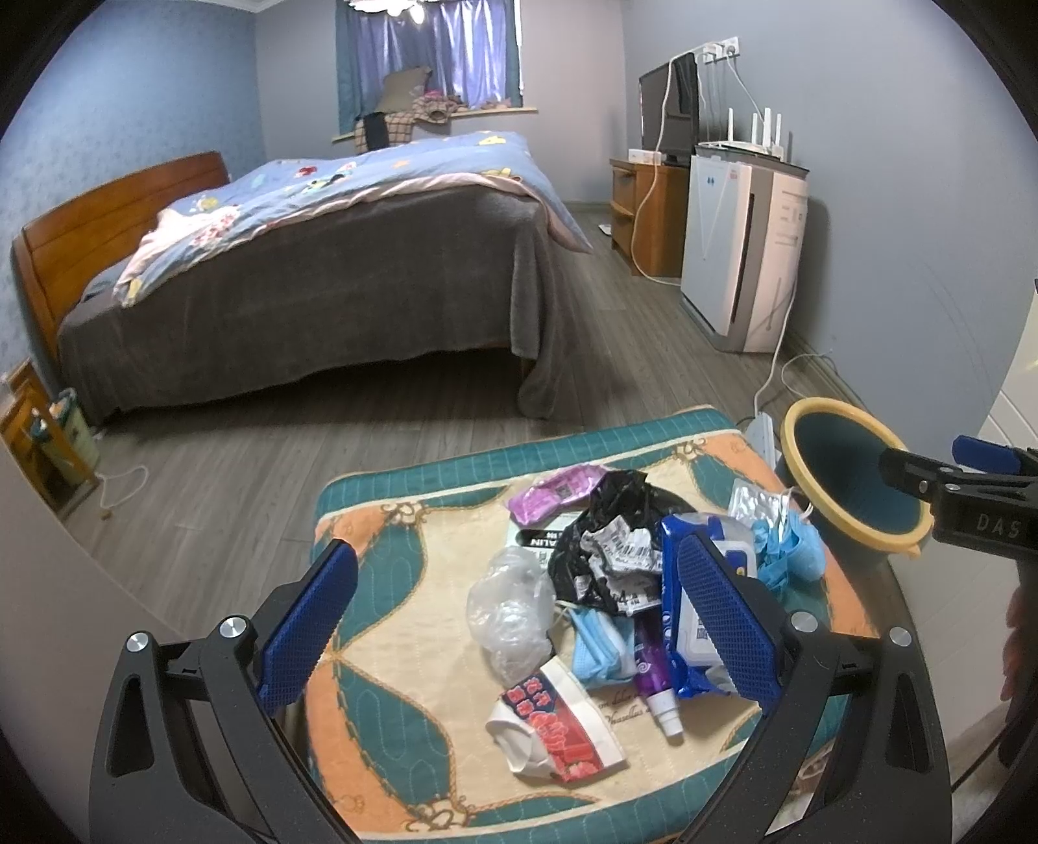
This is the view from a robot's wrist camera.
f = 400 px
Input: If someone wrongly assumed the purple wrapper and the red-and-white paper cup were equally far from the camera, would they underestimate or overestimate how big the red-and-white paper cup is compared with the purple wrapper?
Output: Overestimate
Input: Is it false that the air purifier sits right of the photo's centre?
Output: No
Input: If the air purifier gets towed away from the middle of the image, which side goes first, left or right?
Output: Right
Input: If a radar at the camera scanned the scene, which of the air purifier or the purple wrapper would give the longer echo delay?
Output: The air purifier
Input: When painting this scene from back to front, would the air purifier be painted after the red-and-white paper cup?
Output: No
